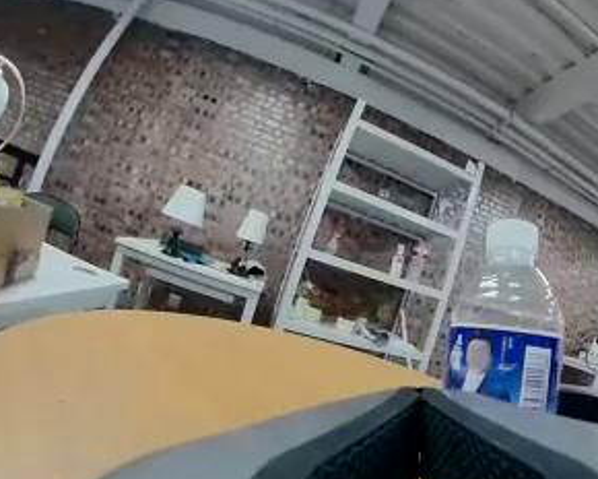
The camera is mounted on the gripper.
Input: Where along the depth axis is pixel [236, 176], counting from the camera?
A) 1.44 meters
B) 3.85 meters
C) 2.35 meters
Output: C) 2.35 meters
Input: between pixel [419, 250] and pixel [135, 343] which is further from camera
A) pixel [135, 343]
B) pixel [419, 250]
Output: B) pixel [419, 250]
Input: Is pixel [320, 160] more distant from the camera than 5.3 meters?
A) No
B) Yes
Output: A) No
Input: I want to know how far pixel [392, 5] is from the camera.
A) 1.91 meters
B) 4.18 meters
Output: A) 1.91 meters
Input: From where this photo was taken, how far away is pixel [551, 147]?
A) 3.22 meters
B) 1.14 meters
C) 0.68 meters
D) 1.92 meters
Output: D) 1.92 meters
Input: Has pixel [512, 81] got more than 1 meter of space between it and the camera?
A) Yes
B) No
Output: A) Yes
